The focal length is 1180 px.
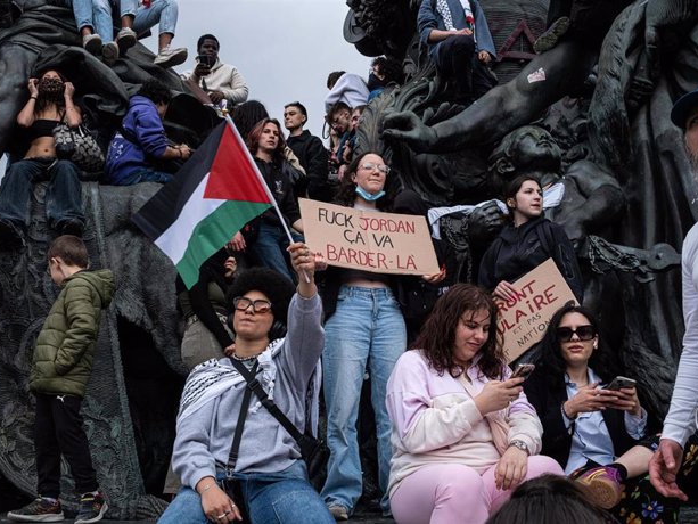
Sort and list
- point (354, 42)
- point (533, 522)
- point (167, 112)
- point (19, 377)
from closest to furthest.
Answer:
point (533, 522), point (19, 377), point (167, 112), point (354, 42)

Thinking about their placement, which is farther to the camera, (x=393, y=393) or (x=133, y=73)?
(x=133, y=73)

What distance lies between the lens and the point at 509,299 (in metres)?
6.78

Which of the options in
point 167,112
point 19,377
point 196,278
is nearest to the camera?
point 196,278

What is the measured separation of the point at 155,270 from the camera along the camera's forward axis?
861 cm

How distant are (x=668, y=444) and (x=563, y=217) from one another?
376 centimetres

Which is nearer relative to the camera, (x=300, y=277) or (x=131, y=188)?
(x=300, y=277)

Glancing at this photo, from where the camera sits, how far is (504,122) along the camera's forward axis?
30.5 ft

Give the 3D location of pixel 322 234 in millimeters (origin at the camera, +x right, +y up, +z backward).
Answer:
(-147, 157, -6634)

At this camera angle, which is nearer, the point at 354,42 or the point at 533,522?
the point at 533,522

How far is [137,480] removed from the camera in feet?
25.0

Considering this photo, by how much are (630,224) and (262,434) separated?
4.02 metres

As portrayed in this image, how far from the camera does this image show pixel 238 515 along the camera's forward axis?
193 inches

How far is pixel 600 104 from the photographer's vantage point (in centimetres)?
846

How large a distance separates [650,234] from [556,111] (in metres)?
1.99

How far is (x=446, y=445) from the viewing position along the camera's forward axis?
5067mm

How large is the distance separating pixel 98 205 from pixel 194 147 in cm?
158

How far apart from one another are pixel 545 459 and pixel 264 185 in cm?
199

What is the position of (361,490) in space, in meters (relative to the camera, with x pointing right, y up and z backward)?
(0.07, -1.24, -6.40)

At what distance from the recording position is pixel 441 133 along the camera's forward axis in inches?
360

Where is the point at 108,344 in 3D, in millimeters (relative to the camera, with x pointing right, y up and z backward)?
(-1647, -566, -8098)

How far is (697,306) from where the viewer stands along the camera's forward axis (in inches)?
173

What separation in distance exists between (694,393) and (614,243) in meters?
3.90
